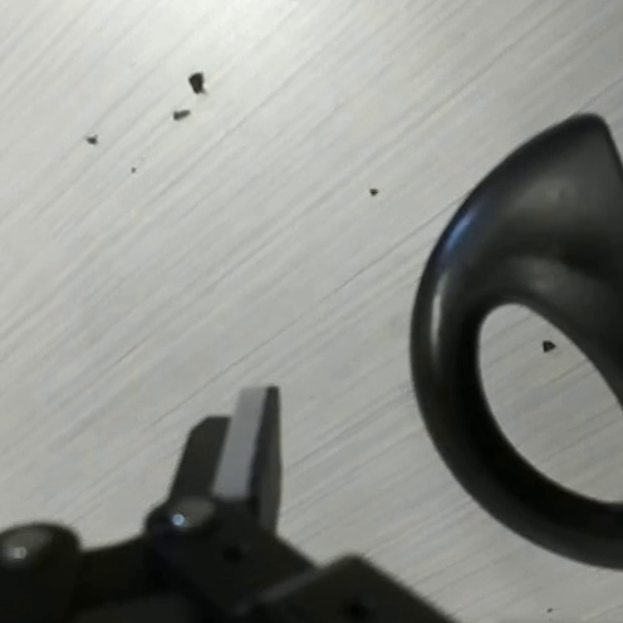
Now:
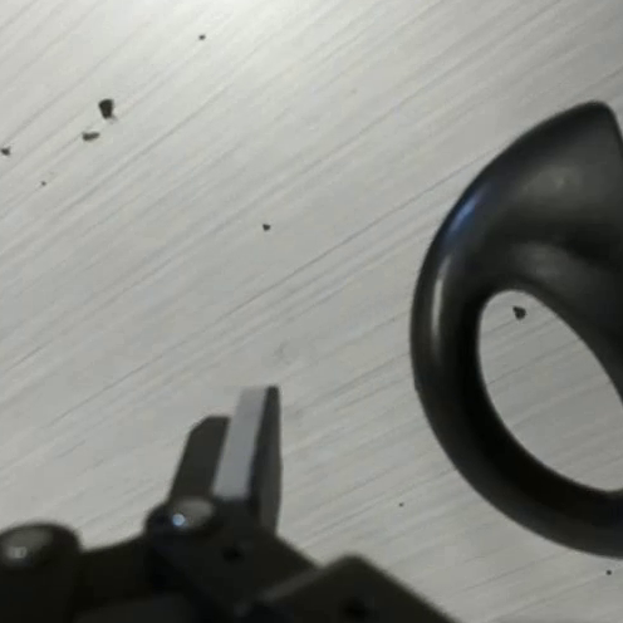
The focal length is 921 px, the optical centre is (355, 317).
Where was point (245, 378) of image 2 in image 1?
[355, 358]
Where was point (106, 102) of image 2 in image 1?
[196, 76]
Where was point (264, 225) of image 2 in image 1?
[371, 190]
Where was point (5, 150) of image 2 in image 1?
[92, 138]
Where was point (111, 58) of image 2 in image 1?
[196, 32]
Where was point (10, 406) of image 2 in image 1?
[108, 410]
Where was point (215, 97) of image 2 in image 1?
[310, 60]
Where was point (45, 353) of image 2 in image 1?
[142, 351]
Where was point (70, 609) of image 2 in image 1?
on the gripper
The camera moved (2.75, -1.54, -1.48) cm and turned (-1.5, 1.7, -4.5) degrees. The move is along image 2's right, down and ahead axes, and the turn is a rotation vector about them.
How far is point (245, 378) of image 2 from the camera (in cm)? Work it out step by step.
In image 1: (355, 358)
Lens distortion: small
With the camera's turn undone = (355, 358) rotated by (1.5, -1.7, 4.5) degrees = (325, 333)
Parallax in x = 325 - 245 = 80 px
Pixels from centre = 325 - 355 = -30 px
Depth = (focal length × move right - pixels from centre × move ahead) / parallax = (921 × 2.75 - (-30) × (-1.48)) / 80 = (2532.75 - 44.4) / 80 = 2488.35 / 80 = 31.1 cm
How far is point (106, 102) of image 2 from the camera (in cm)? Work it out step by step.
In image 1: (196, 76)
Lens distortion: small
With the camera's turn undone = (196, 76) rotated by (1.5, -1.7, 4.5) degrees = (187, 36)
Parallax in x = 187 - 106 = 81 px
Pixels from centre = 187 - 355 = -168 px
Depth = (focal length × move right - pixels from centre × move ahead) / parallax = (921 × 2.75 - (-168) × (-1.48)) / 81 = (2532.75 - 248.64) / 81 = 2284.11 / 81 = 28.2 cm
